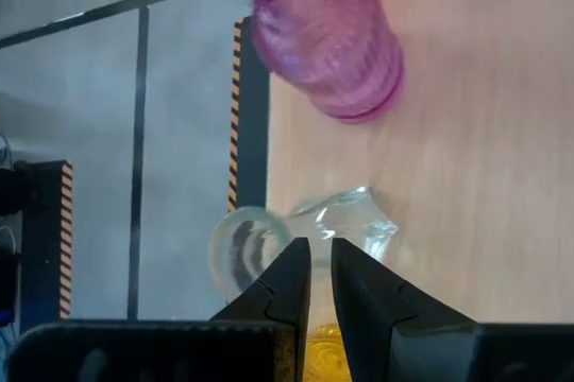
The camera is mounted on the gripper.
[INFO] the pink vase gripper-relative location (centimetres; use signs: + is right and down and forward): (0.4, -6.6, 5.8)
